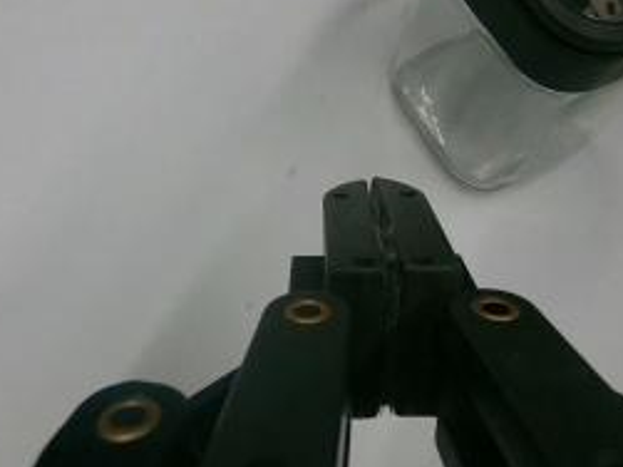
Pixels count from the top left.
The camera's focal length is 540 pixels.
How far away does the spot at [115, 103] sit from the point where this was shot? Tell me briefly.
Approximately 20.9 cm.
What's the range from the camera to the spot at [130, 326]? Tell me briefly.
Looks like 17.8 cm.
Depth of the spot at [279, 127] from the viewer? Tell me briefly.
About 21.1 cm.
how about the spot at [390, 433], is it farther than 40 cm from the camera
no
